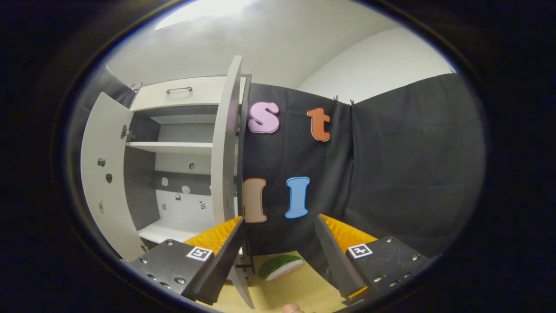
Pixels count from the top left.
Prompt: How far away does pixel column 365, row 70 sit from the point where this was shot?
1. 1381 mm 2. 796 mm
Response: 2

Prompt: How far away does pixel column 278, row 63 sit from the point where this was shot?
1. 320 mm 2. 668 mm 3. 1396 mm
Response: 3

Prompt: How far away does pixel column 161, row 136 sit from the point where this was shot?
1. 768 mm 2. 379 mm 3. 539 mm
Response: 3

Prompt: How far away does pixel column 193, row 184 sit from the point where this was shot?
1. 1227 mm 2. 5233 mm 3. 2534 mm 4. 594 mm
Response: 4

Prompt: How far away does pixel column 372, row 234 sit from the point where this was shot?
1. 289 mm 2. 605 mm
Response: 2

